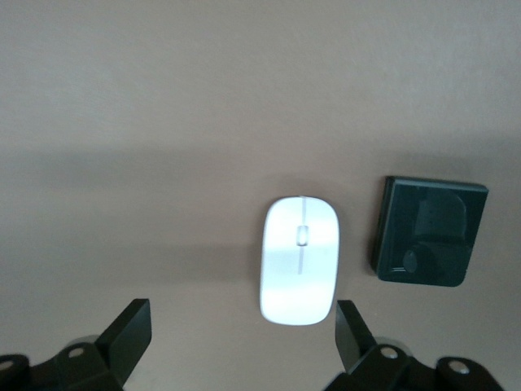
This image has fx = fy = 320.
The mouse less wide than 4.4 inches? yep
